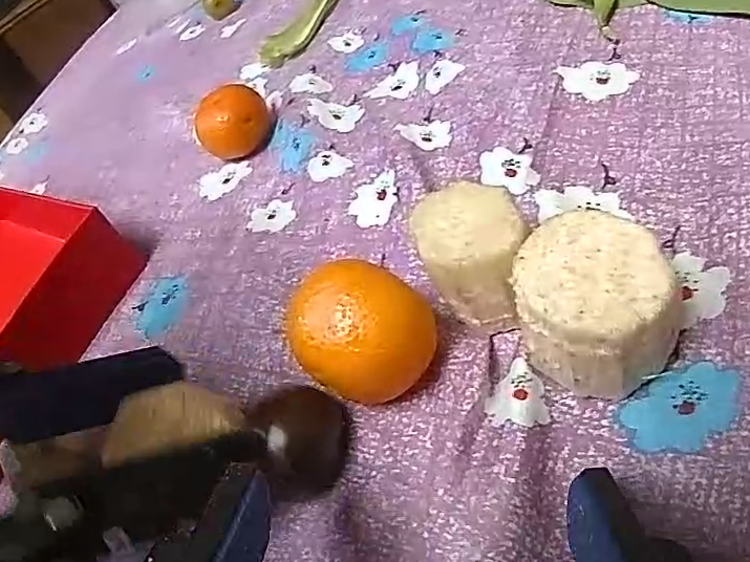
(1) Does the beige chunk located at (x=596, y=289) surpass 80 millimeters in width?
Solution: No.
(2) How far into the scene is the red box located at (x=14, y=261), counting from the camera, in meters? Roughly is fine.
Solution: Around 0.30 meters.
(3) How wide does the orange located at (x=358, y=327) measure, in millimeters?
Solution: Around 36 millimeters.
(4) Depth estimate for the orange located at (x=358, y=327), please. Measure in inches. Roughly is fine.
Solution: Around 6 inches.
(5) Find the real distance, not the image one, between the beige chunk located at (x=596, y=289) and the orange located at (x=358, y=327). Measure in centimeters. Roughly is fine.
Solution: Around 5 centimeters.
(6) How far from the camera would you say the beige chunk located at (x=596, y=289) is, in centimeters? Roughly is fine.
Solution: Around 12 centimeters.
